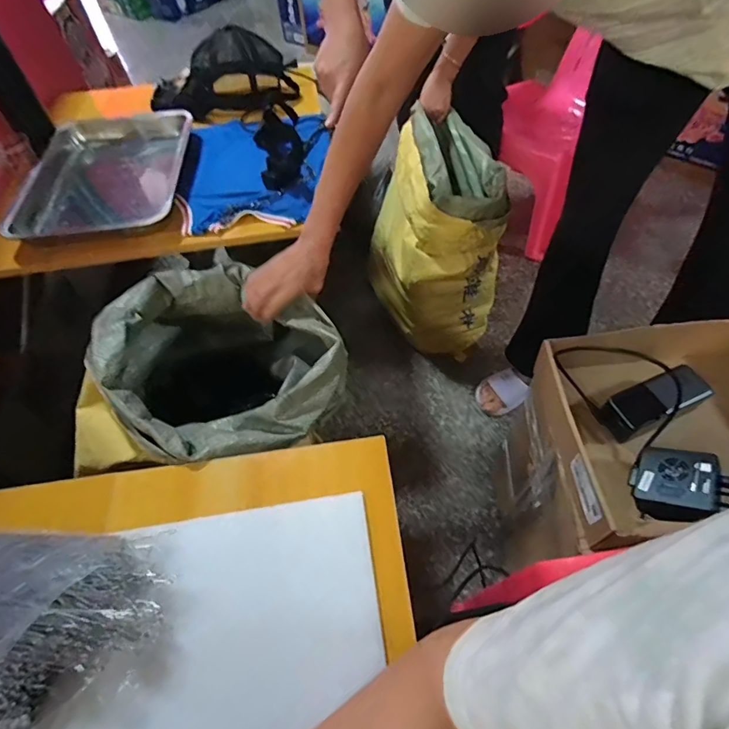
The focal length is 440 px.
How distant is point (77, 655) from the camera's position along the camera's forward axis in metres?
0.386

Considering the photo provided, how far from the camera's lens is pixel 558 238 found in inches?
33.84

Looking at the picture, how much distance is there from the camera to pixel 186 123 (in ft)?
3.203

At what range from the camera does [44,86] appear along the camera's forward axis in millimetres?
1195

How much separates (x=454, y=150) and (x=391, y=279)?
14.74 inches

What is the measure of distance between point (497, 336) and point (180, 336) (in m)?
0.880

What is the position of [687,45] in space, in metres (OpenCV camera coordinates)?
(0.385, -0.380, 0.522)

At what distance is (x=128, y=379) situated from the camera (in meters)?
0.750

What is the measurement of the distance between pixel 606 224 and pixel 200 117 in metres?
0.914

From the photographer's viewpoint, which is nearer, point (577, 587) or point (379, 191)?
point (577, 587)

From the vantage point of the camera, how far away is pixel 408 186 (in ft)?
3.511

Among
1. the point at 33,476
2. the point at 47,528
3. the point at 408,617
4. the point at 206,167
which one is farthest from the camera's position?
the point at 33,476

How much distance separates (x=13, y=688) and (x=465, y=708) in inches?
15.38

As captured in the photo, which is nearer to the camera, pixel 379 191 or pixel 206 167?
pixel 206 167

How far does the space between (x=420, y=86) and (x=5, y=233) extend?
96.4cm

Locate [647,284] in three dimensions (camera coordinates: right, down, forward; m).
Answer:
(0.885, -0.249, 1.359)

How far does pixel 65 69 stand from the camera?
1.260 meters

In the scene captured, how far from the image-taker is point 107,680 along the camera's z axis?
39.1 cm

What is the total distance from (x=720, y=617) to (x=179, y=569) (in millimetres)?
454

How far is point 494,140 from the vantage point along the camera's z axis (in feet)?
4.295

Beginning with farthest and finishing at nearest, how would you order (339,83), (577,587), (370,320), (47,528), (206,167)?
(370,320)
(206,167)
(339,83)
(47,528)
(577,587)

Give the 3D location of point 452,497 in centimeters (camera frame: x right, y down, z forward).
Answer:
(21.4, 32.3, 105.9)

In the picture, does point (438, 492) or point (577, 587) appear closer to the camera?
point (577, 587)
